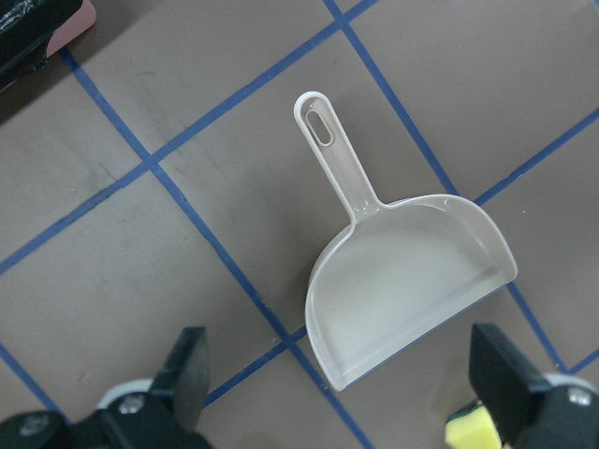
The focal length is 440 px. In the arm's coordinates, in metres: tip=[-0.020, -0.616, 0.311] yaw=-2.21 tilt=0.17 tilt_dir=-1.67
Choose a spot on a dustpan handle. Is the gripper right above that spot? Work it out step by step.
Dustpan handle: at (316, 119)
Spot straight below the gripper: (282, 225)
Offset right in the image ≈ 0.037 m
Offset up in the image ≈ 0.111 m
Image right, in the arm's axes = (cos(yaw), sin(yaw)) = (cos(-2.21), sin(-2.21)) = (-0.597, -0.803)
Image up, in the arm's axes = (-sin(yaw), cos(yaw)) = (0.803, -0.597)
Move = offset right × image right + offset up × image up = 0.037 × (-0.597, -0.803) + 0.111 × (0.803, -0.597) = (0.067, -0.096) m
Target = tip + move = (-0.020, -0.616) + (0.067, -0.096) = (0.047, -0.712) m
Length of the move = √(0.067² + (-0.096)²) = 0.117 m
Lined up (within 0.02 m)? 0.117 ≥ 0.02, so no
